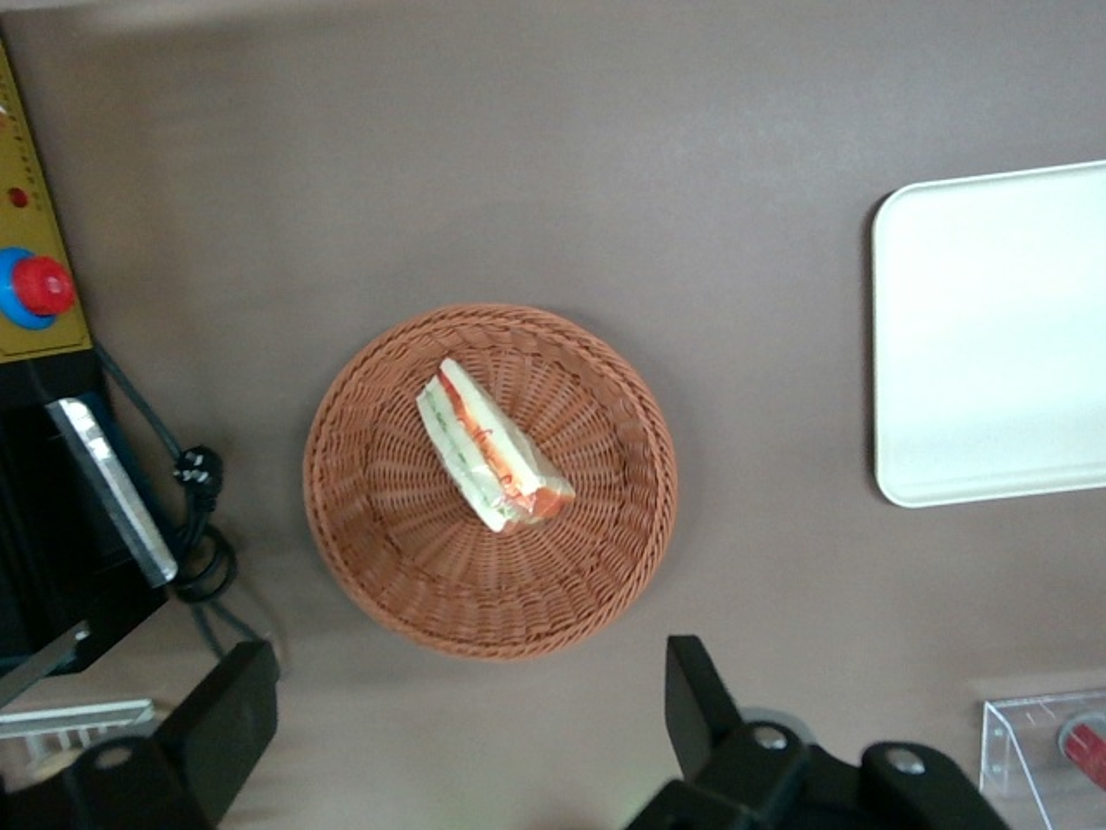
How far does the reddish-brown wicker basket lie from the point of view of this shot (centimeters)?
55.8
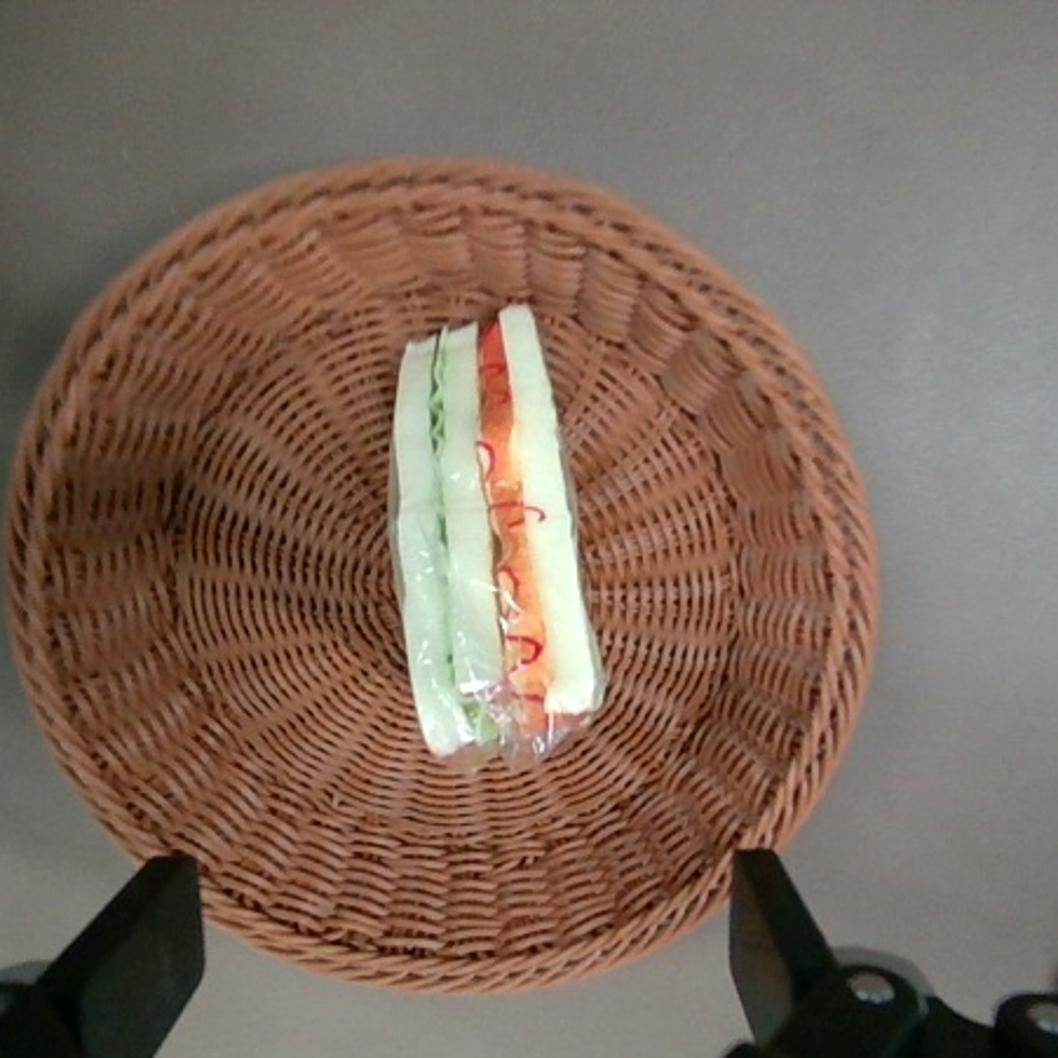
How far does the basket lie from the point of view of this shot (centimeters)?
33.0
